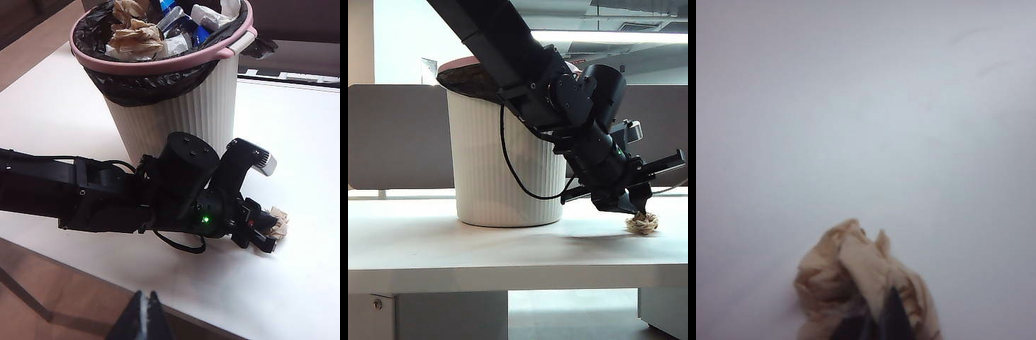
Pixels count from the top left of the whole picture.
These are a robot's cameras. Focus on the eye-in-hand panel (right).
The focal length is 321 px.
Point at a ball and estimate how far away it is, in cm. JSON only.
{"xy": [839, 272], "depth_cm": 10.7}
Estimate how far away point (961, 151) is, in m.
0.175
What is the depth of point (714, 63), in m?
0.152
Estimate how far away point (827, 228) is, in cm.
13.4
